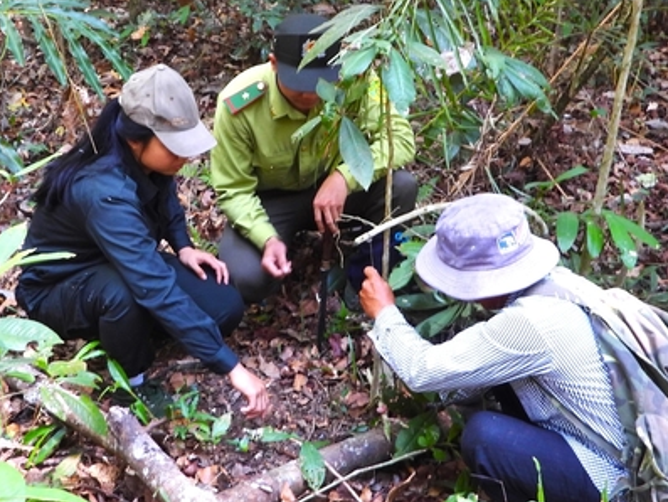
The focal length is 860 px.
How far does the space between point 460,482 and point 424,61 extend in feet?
4.30

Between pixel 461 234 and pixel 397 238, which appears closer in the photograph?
pixel 461 234

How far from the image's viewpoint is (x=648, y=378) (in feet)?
6.96

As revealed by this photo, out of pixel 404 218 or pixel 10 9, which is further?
pixel 10 9

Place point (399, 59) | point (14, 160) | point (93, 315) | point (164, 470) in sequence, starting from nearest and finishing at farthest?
point (399, 59) → point (164, 470) → point (93, 315) → point (14, 160)

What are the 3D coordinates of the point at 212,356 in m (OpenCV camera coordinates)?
(-0.38, 0.33, 2.78)

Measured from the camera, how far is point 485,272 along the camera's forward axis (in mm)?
2224

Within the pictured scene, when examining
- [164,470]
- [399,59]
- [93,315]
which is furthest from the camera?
[93,315]

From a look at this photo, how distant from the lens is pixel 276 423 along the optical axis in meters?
3.06

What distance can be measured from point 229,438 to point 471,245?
1243 mm

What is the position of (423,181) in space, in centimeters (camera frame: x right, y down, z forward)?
(40, -31, 386)

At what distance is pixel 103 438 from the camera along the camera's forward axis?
272cm

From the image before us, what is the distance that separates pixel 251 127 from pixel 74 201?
805mm

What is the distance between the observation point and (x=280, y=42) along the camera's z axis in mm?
3105

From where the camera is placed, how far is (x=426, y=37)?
89.1 inches

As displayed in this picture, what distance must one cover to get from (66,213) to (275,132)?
0.85 meters

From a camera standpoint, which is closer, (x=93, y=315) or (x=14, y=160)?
(x=93, y=315)

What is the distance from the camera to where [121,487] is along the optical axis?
2.79 m

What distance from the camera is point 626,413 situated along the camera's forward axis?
2135 millimetres

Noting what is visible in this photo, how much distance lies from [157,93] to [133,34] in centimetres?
281

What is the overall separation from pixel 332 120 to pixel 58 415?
1.29 metres

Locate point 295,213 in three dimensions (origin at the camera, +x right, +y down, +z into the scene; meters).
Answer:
(-0.16, -0.16, 3.66)

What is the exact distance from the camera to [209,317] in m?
2.93
